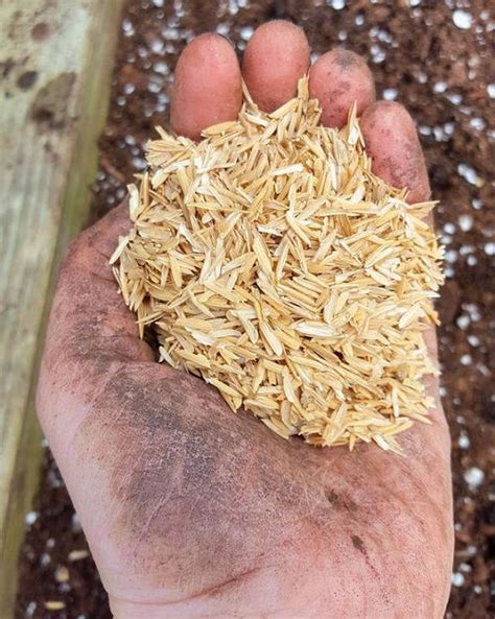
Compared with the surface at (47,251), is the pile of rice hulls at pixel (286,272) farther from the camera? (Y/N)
N

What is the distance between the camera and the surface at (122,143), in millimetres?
Its depth is about 355mm.

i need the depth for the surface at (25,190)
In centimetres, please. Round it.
Roughly 34cm from the viewpoint.

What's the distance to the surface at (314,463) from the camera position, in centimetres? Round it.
It's 28cm away.

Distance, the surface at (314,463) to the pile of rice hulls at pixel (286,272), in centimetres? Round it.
That's roughly 5cm.

